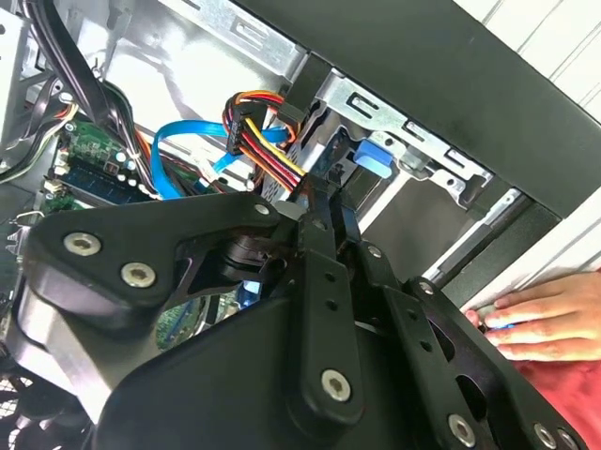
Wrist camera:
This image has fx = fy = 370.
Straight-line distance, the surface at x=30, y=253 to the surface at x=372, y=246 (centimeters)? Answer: approx. 10.1 cm
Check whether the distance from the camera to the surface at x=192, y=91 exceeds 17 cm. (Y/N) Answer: Y
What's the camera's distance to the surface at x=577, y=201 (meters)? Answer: approx. 0.157 m
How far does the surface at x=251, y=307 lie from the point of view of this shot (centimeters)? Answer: approx. 8.5 cm
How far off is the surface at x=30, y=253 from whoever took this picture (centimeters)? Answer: approx. 6.7 cm
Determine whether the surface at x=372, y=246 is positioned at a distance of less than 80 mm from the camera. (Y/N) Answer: N
